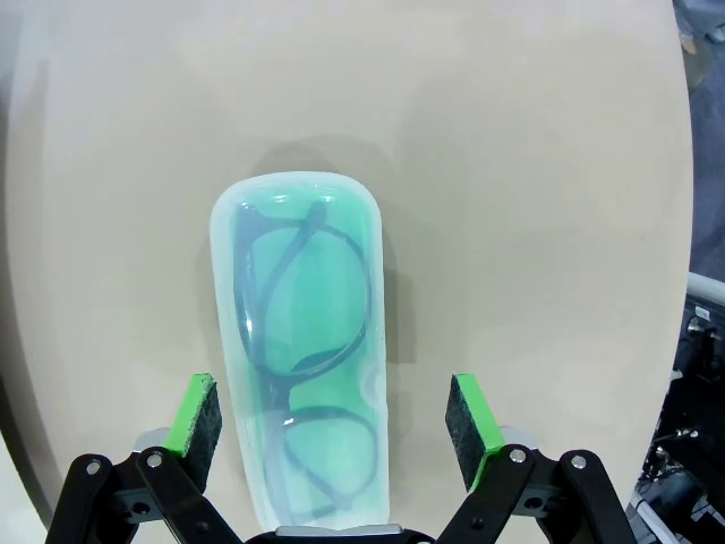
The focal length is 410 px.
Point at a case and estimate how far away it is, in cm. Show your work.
Pixel: (303, 351)
Edges: (224, 353), (385, 347)
Apparent size = √((385 − 224)² + (353 − 347)²) = 161 px
Real size ≈ 6.2 cm
Depth = focal length × real size ÷ apparent size = 410 × 6.2 ÷ 161 = 15.8 cm
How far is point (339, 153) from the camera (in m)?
0.155
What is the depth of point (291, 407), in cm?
14.9
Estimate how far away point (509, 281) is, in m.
0.168
